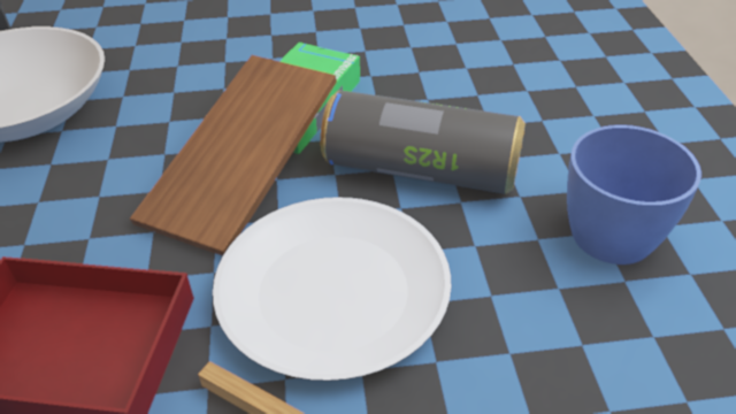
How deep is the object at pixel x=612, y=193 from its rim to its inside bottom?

Approximately 0.058 m.

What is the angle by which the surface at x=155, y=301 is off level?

Approximately 1 degree.

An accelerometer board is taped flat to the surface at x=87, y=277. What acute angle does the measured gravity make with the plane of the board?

Approximately 0 degrees.

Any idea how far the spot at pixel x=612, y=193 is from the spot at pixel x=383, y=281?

Approximately 0.167 m.

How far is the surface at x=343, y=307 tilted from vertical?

Approximately 90 degrees.

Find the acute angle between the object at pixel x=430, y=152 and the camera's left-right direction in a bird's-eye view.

Approximately 16 degrees.

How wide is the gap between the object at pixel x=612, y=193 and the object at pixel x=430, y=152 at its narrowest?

Approximately 0.033 m.

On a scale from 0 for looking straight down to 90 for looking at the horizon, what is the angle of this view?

Approximately 47 degrees.

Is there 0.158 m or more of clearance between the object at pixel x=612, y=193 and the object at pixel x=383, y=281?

No.

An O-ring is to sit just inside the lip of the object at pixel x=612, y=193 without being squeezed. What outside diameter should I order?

Approximately 0.069 m.

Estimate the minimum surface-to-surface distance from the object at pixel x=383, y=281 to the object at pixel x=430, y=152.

Approximately 0.030 m.

